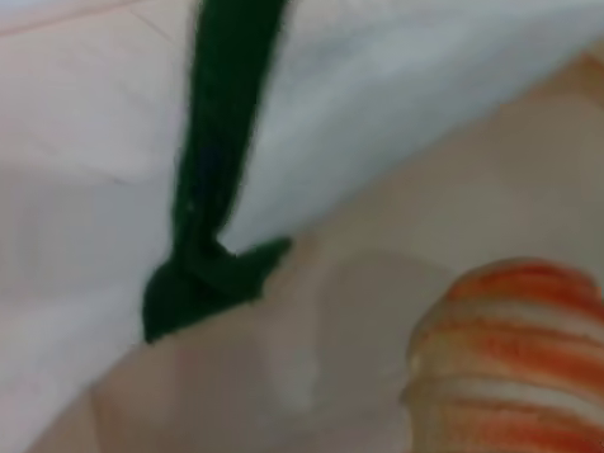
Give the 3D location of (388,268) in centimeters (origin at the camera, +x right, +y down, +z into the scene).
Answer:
(3.5, 1.7, 30.9)

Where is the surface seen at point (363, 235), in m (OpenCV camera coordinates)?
(0.026, 0.004, 0.318)

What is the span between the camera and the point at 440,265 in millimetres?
310

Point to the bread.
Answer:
[522, 400]

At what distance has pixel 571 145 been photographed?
1.135ft

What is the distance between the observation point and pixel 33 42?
378mm

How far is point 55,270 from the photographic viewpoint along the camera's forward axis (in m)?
0.305

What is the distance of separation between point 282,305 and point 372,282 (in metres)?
0.037

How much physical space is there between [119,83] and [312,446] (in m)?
0.193

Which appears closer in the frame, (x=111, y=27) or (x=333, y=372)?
(x=333, y=372)

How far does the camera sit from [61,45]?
0.377 m

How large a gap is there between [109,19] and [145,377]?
191mm

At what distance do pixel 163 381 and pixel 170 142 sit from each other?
0.371 ft

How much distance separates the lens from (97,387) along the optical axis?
28.0cm

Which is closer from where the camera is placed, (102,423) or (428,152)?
(102,423)

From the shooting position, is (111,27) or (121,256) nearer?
(121,256)

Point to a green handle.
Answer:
(225,132)

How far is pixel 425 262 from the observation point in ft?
1.020

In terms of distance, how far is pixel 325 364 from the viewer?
28.5cm
